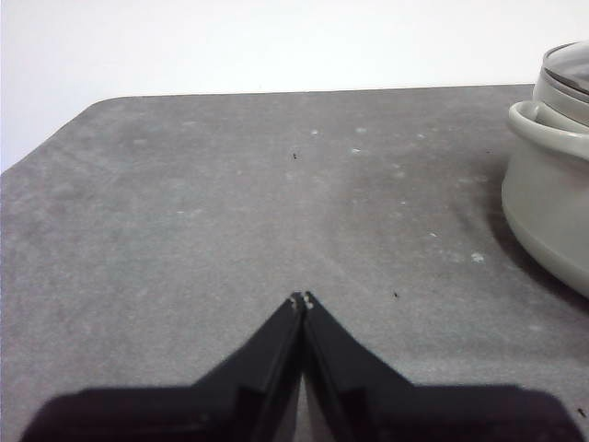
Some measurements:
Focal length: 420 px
Input: pixel (x=391, y=73) or pixel (x=175, y=181) nearer to camera
Output: pixel (x=175, y=181)
Input: Estimate the camera's range to pixel (x=60, y=98). [centimeters]
Output: 72.8
Input: Estimate the distance between the camera and pixel (x=5, y=147). [centimeters]
Output: 76.2
Input: Pixel (x=530, y=375) or pixel (x=531, y=294): which one is farther away from the camera?
Output: pixel (x=531, y=294)
Input: If you stretched a string from pixel (x=391, y=73) straight to pixel (x=175, y=181), how long would it be (centimeters)?
Output: 46.1
Input: Checking: how far is pixel (x=36, y=312) from my camera right now (centimeters)?
Output: 30.2
Input: Please give distance of pixel (x=36, y=312) from pixel (x=60, y=98). [centimeters]
Output: 55.7
